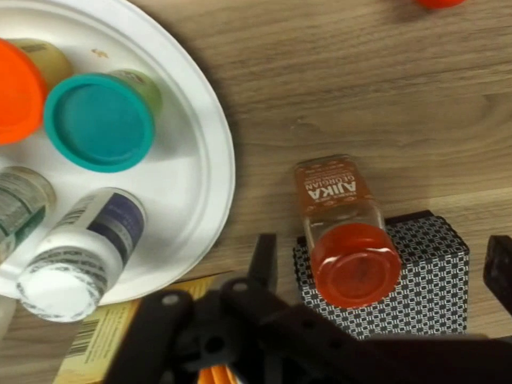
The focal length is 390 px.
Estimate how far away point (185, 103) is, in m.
0.237
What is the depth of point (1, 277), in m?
0.273
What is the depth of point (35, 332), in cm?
32.0
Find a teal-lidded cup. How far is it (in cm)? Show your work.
Location: (101, 122)
Edge pixels: (94, 171), (104, 74)
Apparent size = √((104 − 94)² + (171 − 74)²) = 98 px
Actual size ≈ 5.1 cm
Depth = focal length × actual size / apparent size = 390 × 5.1 / 98 = 20.3 cm
